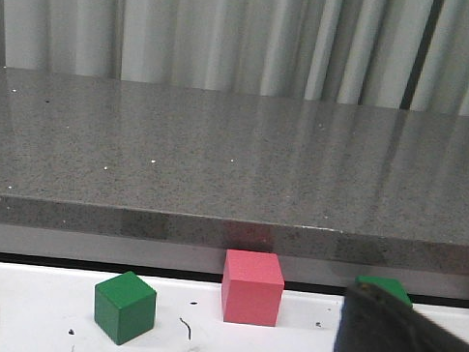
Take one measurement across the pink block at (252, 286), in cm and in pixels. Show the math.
True size ≈ 8.0 cm
Opposite edges: (249, 323), (256, 252)
Size in the image = sqrt((256 - 249)^2 + (323 - 252)^2) = 71 px
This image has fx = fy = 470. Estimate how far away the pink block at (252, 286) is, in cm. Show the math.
Distance = focal length * true size / size in the image = 470 * 8.0 / 71 = 53.0 cm
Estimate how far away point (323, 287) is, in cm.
60.7
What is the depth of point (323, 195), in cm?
64.3
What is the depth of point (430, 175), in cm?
75.0
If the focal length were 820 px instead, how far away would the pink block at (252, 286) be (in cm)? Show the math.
Distance = focal length * true size / size in the image = 820 * 8.0 / 71 = 92.4 cm
